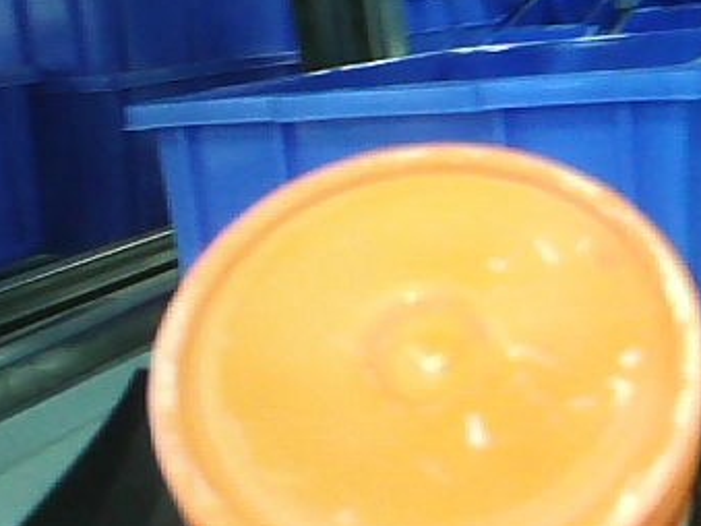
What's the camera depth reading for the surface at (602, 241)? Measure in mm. 95
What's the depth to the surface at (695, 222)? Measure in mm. 519
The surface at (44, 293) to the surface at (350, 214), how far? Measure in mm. 805
